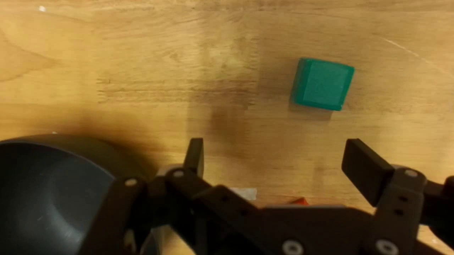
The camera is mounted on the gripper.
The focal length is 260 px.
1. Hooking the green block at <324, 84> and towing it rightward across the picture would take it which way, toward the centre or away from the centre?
Away from the centre
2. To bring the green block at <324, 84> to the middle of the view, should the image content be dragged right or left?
Left
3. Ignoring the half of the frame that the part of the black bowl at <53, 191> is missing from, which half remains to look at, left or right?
Left
